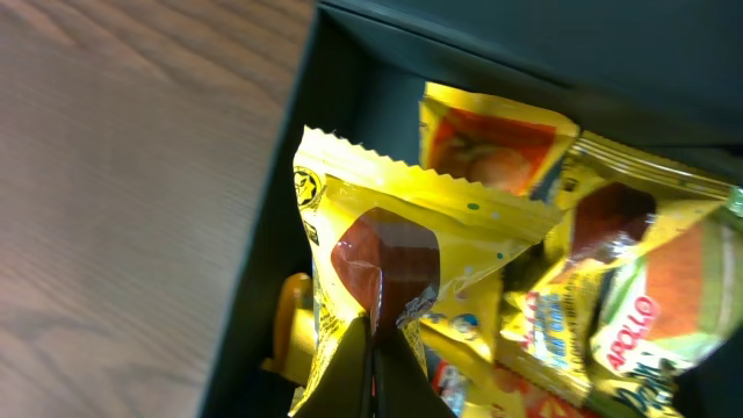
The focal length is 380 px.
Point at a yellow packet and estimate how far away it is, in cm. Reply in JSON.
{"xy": [496, 139], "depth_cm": 14.4}
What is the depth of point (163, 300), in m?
0.25
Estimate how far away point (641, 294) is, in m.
0.15
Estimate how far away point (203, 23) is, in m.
0.20
